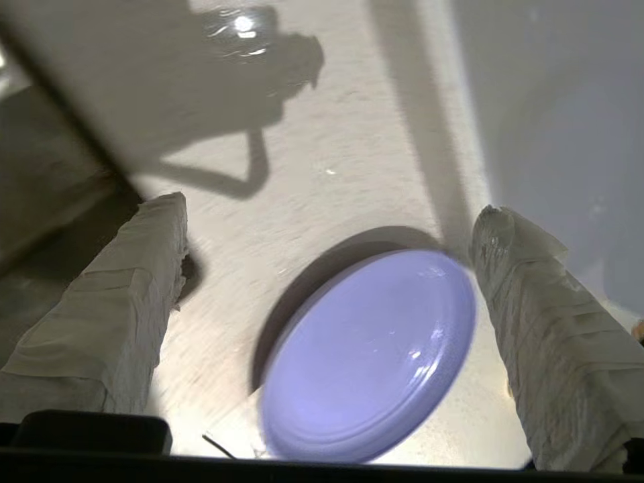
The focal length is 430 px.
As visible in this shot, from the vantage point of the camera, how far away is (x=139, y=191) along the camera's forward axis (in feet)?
0.76

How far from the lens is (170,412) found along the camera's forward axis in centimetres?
28.1

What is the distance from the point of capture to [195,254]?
0.26 m

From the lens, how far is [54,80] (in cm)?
19.9

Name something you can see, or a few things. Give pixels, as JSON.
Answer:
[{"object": "lilac plate", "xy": [369, 355]}, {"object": "table", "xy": [328, 135]}]

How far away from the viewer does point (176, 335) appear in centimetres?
26.6

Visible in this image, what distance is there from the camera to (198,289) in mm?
264
